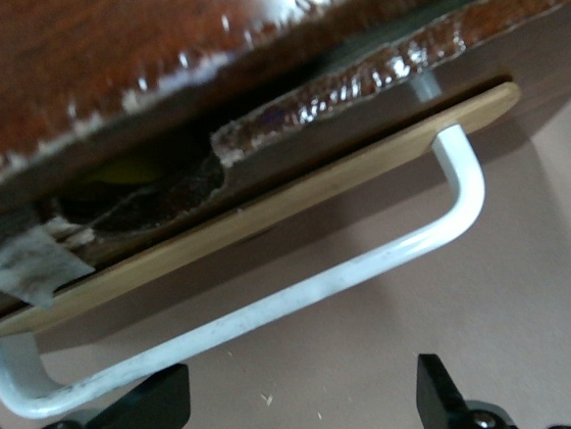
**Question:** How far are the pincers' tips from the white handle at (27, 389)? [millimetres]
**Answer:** approximately 95 mm

